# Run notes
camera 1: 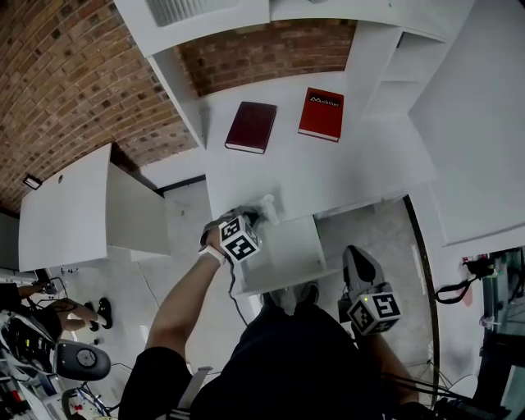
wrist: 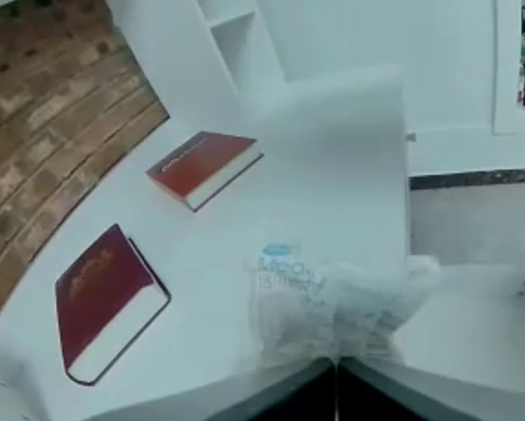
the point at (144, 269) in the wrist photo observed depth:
33.3 centimeters.
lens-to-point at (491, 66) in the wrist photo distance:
73.5 centimeters.
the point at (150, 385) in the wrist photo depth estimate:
26.1 centimeters.
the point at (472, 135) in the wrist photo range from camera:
95.9 centimeters.
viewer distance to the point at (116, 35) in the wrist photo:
66.4 centimeters.
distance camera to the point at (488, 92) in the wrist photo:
80.2 centimeters.
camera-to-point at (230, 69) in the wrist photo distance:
85.5 centimeters.
